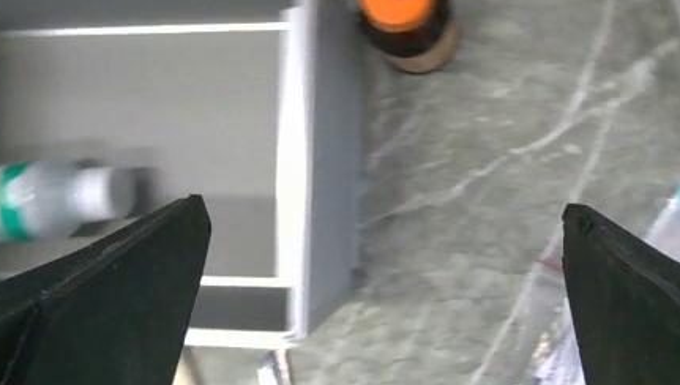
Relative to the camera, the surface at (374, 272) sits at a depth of 387 millimetres.
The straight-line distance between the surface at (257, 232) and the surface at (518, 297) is 150 millimetres.
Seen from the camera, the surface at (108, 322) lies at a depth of 108 millimetres.
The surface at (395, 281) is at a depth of 385 millimetres.
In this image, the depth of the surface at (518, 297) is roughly 370 millimetres.
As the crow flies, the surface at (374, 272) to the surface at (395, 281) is 13 millimetres.
